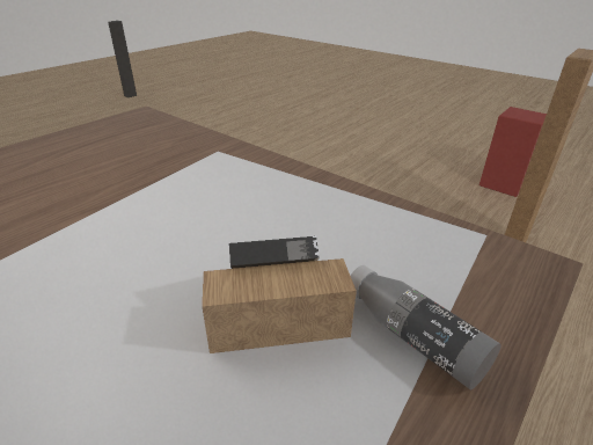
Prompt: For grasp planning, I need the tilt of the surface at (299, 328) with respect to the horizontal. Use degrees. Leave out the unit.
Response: 90

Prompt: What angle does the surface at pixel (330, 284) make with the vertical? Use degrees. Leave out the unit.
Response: 90

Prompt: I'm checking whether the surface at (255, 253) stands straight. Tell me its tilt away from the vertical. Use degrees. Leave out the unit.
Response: 54

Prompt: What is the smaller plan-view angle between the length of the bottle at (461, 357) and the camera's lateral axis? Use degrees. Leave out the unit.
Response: 49

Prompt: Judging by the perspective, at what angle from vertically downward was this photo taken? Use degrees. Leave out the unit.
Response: 56

